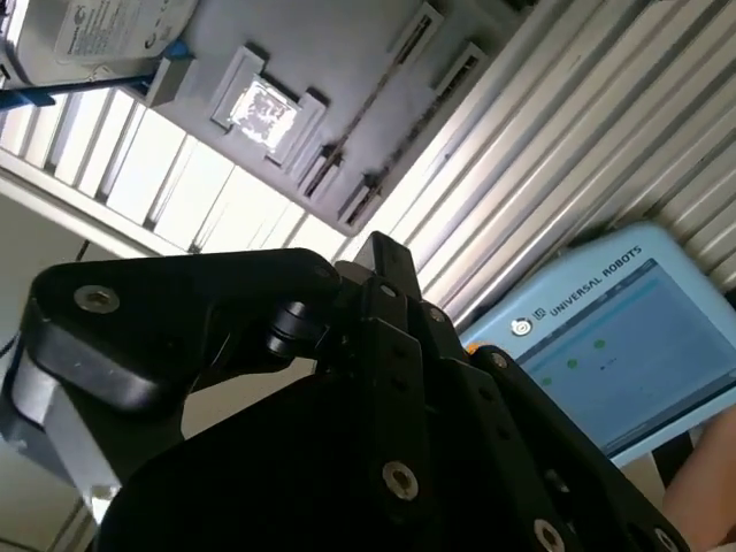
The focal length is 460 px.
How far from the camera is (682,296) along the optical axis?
349 millimetres

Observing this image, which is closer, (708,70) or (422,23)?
(422,23)

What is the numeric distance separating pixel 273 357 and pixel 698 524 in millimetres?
889

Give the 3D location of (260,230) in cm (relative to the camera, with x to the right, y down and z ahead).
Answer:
(-8.5, -3.6, 36.3)

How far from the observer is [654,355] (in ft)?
1.241

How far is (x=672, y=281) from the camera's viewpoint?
0.344 m

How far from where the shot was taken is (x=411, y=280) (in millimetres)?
138

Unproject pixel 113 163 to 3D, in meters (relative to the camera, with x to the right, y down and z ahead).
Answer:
(-0.190, -0.084, 0.338)

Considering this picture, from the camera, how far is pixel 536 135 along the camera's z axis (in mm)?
323

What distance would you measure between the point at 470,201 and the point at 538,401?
0.262m

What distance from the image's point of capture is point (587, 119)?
12.47 inches

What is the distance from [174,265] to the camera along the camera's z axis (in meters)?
0.089

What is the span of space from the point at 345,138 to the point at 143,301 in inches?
10.26

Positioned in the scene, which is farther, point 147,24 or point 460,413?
point 147,24

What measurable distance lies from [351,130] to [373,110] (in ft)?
0.065

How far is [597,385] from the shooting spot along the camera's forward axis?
1.297 feet

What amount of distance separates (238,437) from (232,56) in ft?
0.949

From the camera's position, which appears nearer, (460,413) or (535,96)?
(460,413)

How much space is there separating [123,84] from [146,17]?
4.4 centimetres

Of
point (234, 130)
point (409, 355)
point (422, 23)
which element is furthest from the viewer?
point (234, 130)

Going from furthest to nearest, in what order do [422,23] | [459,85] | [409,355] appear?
[459,85] → [422,23] → [409,355]

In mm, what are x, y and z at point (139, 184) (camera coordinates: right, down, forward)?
(-174, -69, 345)

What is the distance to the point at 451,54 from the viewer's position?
11.44 inches
